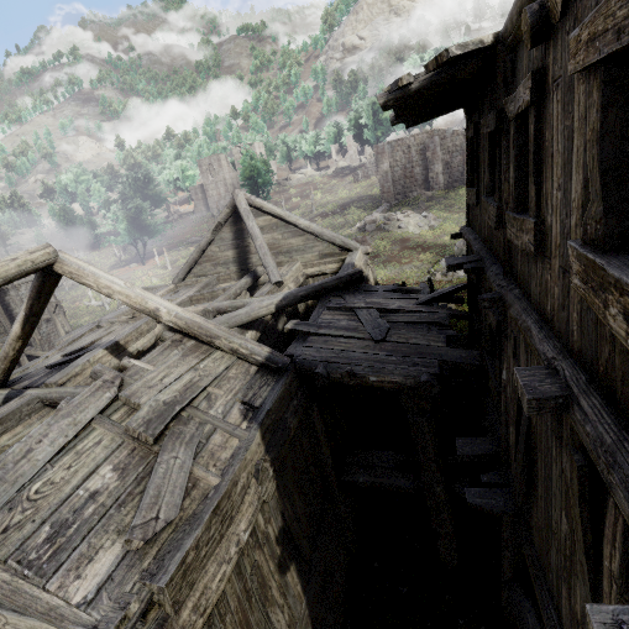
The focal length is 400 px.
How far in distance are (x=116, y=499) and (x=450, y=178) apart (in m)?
43.7

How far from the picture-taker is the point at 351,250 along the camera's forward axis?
15.5 m

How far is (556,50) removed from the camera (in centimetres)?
284

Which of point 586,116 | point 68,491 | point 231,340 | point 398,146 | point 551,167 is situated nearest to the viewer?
point 586,116

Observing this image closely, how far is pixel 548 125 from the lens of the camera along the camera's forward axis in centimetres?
320

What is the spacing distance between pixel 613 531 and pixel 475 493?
3.63 metres

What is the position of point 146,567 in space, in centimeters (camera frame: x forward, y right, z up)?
(385, -173, -260)

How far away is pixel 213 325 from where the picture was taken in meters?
7.37

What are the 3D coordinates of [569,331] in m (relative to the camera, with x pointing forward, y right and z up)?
(3.01, 1.82, -0.13)

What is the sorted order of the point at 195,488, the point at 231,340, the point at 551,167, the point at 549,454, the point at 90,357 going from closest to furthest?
the point at 551,167 < the point at 549,454 < the point at 195,488 < the point at 231,340 < the point at 90,357

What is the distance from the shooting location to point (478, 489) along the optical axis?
567 centimetres

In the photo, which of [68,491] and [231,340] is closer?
[68,491]

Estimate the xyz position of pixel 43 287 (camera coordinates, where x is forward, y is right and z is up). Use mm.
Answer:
(7771, -5606, 564)

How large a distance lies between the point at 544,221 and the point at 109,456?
5310mm

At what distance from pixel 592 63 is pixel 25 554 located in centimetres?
565

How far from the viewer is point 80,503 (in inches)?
163

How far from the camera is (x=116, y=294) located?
737 centimetres

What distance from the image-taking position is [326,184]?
72.5 m

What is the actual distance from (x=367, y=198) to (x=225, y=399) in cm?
4846

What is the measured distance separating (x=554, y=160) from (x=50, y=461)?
582 cm

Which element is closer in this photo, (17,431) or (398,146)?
(17,431)

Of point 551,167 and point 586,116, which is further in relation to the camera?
point 551,167

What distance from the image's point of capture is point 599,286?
7.10 feet
